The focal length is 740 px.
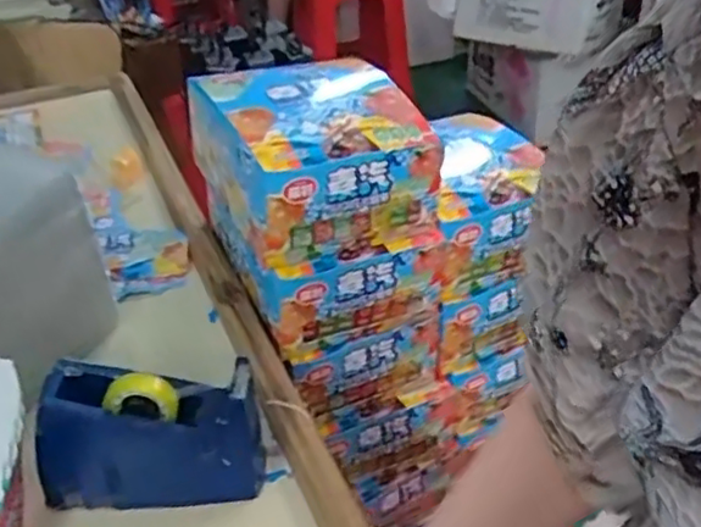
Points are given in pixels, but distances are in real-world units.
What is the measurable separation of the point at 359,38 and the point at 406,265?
1.84m

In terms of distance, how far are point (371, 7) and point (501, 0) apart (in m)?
0.53

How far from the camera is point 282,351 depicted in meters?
0.62

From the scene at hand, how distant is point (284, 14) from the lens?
2.55 m

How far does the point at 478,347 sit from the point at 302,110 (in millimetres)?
294

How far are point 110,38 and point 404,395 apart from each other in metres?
0.84

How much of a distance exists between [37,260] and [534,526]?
0.38m

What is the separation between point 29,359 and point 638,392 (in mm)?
469

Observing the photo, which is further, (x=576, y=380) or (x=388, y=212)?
(x=388, y=212)

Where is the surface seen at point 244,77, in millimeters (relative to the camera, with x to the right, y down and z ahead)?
(-94, -164, 653)

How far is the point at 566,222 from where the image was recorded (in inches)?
11.05

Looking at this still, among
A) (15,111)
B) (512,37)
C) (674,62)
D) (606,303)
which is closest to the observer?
(674,62)

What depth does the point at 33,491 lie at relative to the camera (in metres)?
0.49

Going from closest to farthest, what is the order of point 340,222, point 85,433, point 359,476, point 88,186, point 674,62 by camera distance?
point 674,62
point 85,433
point 340,222
point 359,476
point 88,186

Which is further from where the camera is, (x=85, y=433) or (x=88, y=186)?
(x=88, y=186)

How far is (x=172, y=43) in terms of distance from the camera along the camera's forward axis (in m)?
1.32

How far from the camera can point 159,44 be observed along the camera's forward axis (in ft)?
4.30

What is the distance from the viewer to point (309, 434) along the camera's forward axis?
522 mm

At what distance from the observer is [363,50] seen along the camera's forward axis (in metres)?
2.35

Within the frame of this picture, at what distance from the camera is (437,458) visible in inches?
29.78

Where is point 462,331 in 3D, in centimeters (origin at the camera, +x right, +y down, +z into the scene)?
(10.7, 6.4, 70.5)

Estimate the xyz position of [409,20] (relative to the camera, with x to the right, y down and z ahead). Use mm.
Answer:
(187, -778, 2354)
